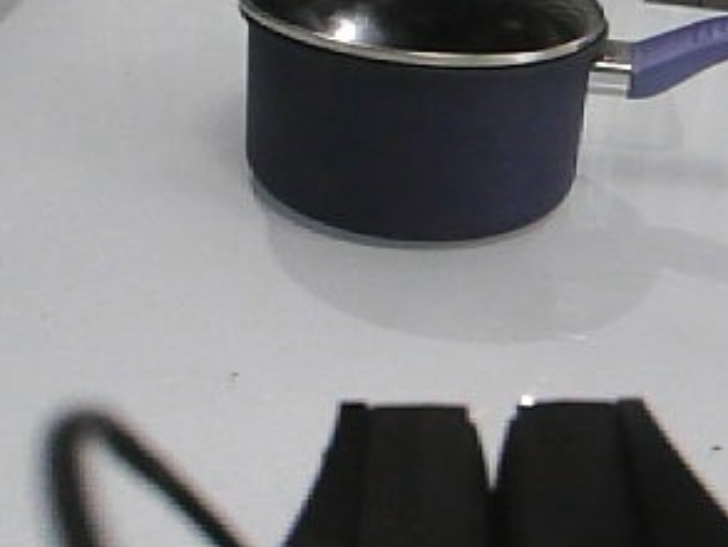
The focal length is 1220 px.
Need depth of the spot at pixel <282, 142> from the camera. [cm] 54.1 cm.
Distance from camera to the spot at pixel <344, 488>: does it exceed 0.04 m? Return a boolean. True
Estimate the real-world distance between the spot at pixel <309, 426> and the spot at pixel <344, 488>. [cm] 32.6 cm.
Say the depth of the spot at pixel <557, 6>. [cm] 57.7 cm.
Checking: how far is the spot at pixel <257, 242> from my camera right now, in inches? 20.9 in.
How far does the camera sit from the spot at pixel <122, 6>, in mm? 770 mm.
